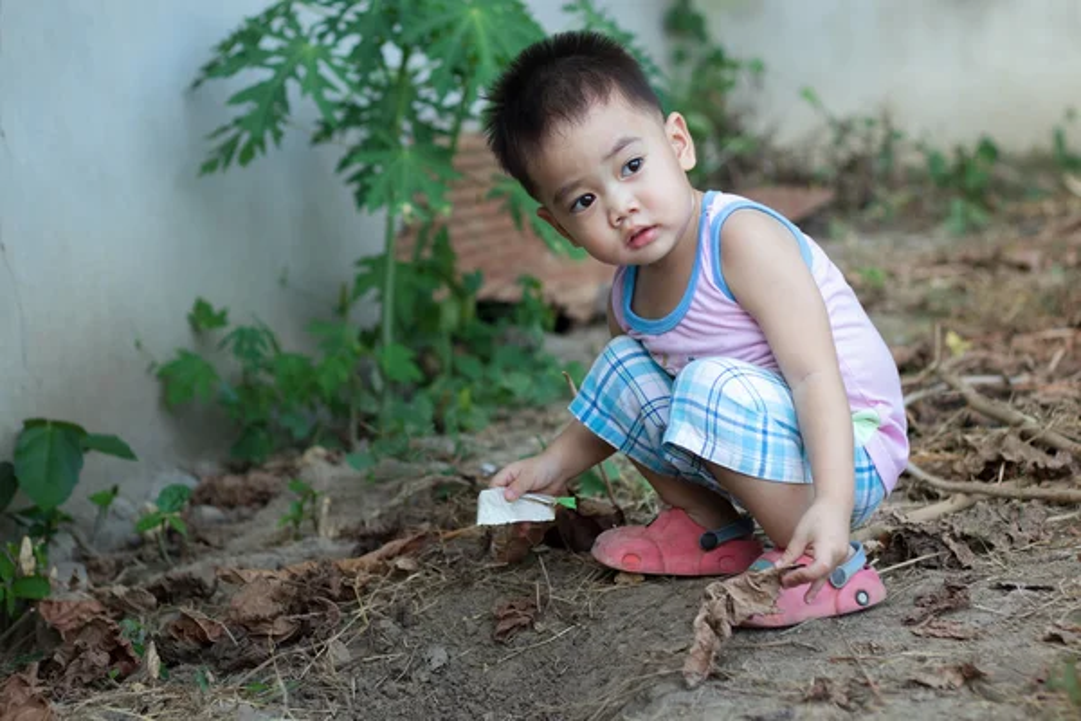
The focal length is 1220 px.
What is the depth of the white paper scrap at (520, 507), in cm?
229.8
